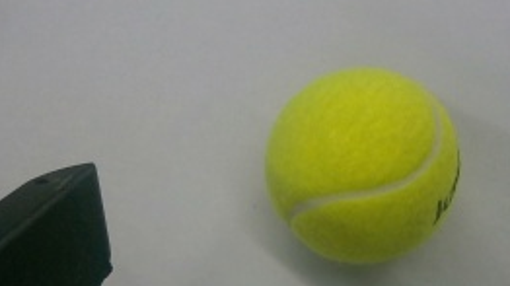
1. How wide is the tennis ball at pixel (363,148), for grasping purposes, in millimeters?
approximately 58 mm
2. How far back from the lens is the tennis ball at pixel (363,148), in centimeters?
approximately 11.7 cm
